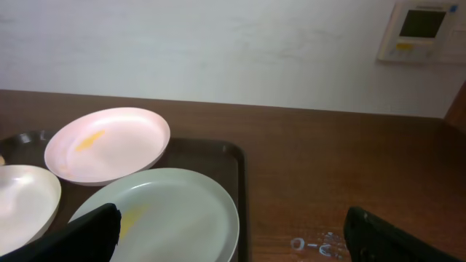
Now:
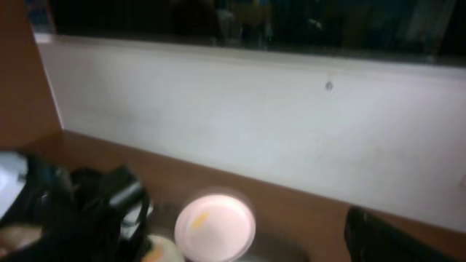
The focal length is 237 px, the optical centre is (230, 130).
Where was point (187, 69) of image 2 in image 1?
out of view
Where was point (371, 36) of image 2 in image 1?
out of view
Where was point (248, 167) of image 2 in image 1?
[159, 85]
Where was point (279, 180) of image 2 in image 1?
[198, 96]
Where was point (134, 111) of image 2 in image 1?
out of view
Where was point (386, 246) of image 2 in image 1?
on the gripper
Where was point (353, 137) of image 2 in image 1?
[273, 21]
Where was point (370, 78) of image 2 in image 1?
out of view
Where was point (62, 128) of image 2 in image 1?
out of view
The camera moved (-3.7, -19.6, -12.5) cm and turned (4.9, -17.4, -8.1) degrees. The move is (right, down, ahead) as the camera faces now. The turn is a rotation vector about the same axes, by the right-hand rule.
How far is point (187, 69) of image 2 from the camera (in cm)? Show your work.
Match in image 1: out of view, so can't triangulate
Depth by eye ≈ 70.9 cm
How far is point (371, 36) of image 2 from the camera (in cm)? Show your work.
Match in image 1: out of view, so can't triangulate
Depth by eye ≈ 53.3 cm
